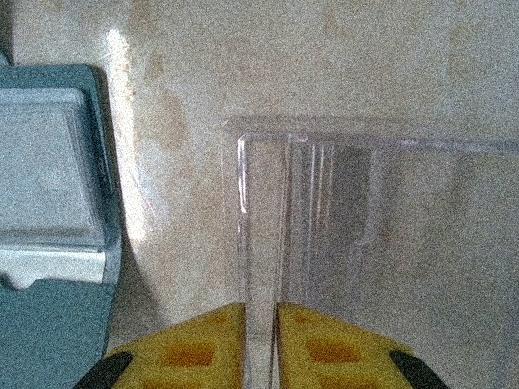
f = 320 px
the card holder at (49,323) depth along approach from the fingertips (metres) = 0.04
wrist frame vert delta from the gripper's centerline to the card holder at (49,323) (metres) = down by 0.04
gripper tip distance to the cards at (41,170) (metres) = 0.11
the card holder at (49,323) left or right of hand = left
